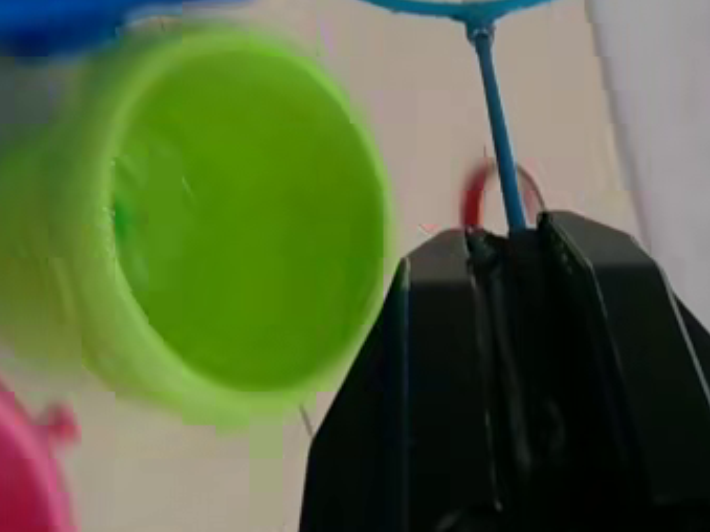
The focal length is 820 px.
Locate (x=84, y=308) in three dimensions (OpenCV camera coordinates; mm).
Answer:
(-60, 9, 192)

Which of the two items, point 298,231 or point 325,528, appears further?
point 298,231

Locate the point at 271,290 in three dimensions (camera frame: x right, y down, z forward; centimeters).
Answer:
(-2.5, 0.7, 25.7)

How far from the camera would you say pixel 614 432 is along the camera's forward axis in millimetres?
60

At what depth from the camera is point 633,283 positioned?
0.069 meters

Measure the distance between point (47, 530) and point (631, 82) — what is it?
1.585 ft

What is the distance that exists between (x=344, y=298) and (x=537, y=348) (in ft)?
0.555

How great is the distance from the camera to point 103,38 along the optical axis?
0.240 m

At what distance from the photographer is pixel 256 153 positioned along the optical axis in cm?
25.6

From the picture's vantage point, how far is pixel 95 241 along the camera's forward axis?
18.7 centimetres

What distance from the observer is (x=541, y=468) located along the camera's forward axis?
0.218 ft

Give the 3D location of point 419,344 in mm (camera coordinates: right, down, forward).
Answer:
(5, 6, 67)

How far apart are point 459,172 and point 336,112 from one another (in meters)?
0.184

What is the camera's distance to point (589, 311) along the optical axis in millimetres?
67

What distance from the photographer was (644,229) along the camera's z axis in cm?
55.9

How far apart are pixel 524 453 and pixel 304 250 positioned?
191 millimetres

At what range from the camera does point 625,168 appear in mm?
525

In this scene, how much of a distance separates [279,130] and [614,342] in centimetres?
19.5
